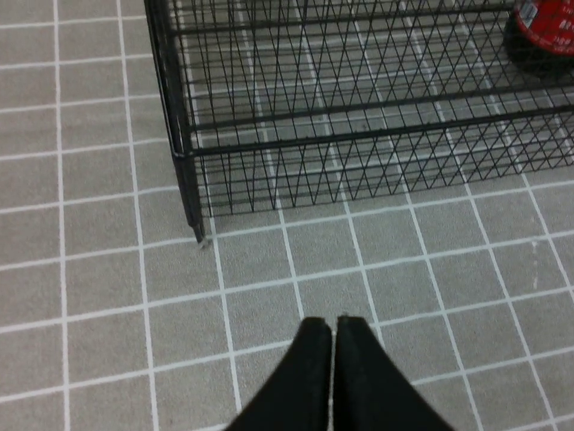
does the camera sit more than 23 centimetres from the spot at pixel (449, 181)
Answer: yes
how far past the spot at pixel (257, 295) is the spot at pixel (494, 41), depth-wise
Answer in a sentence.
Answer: The difference in camera distance, the spot at pixel (494, 41) minus the spot at pixel (257, 295), is 10.9 centimetres.
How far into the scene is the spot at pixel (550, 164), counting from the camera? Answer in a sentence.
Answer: In camera coordinates, the spot at pixel (550, 164) has a depth of 41.4 centimetres.
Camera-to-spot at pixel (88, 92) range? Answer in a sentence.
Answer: Relative to the camera, the spot at pixel (88, 92) sits at a depth of 41.5 centimetres.
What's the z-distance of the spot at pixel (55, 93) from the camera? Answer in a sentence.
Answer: Relative to the camera, the spot at pixel (55, 93) sits at a depth of 41.3 centimetres.
